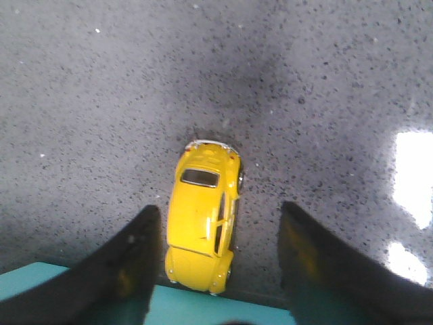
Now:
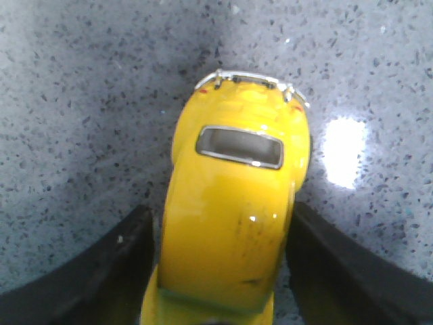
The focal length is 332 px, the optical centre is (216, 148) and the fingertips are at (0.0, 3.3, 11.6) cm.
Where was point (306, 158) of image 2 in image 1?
[235, 181]
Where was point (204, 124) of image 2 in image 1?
[185, 167]
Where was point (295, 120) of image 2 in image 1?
[230, 163]
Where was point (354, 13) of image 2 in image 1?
[256, 105]
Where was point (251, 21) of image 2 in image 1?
[208, 112]
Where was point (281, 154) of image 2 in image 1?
[218, 180]
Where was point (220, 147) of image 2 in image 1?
[191, 178]
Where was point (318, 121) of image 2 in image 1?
[246, 160]
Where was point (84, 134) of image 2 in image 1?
[136, 173]
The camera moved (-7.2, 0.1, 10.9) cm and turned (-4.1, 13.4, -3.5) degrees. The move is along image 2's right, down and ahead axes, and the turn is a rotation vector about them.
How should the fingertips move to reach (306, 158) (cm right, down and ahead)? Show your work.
In image 1: (235, 181)
Lens distortion: small
Corrected for the turn = (235, 181) rotated by (4.1, -13.4, 3.5) degrees = (155, 156)
Disparity in x = 155 − 306 = -151 px
Pixels from centre = 155 − 216 = -61 px
Depth = (focal length × move right − pixels from centre × move ahead) ÷ disparity = (332 × (-7.2) − (-61) × 10.9) ÷ (-151) = (-2390.4 − (-664.9)) ÷ (-151) = -1725.5 ÷ (-151) = 11.4 cm
Right of the camera = (x − centre x) × depth ÷ focal length = (306 − 216) × 11.4 ÷ 332 = 3.1 cm
Down from the camera = (y − centre y) × depth ÷ focal length = (158 − 148) × 11.4 ÷ 332 = 0.3 cm
From the fingertips = (right, down, depth) − fingertips = (3.1, 0.3, 11.4) − (0.0, 3.3, 11.6) = (3.1, -3.0, -0.2) cm
Between the fingers? no
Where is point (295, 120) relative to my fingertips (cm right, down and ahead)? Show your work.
In image 1: (230, 163)
Lens distortion: small
Corrected for the turn = (230, 163) rotated by (4.1, -13.4, 3.5) degrees = (151, 138)
Disparity in x = 151 − 295 = -144 px
Pixels from centre = 151 − 216 = -65 px
Depth = (focal length × move right − pixels from centre × move ahead) ÷ disparity = (332 × (-7.2) − (-65) × 10.9) ÷ (-144) = (-2390.4 − (-708.5)) ÷ (-144) = -1681.9 ÷ (-144) = 11.7 cm
Right of the camera = (x − centre x) × depth ÷ focal length = (295 − 216) × 11.7 ÷ 332 = 2.8 cm
Down from the camera = (y − centre y) × depth ÷ focal length = (120 − 148) × 11.7 ÷ 332 = -1.0 cm
From the fingertips = (right, down, depth) − fingertips = (2.8, -1.0, 11.7) − (0.0, 3.3, 11.6) = (2.8, -4.3, 0.1) cm
Between the fingers? no
